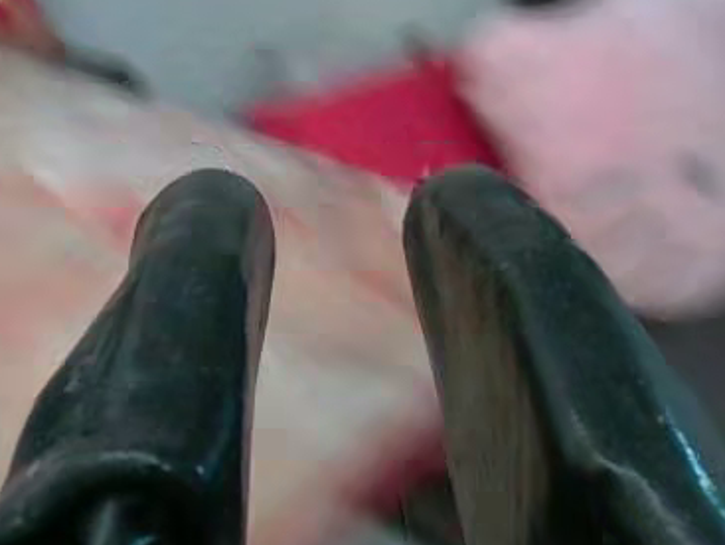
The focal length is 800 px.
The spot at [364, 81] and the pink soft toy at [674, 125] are 0.351 m apart.
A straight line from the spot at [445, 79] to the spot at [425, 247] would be 0.935 m long.
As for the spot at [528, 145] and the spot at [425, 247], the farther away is the spot at [528, 145].
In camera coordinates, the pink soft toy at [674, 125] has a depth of 0.888 m.
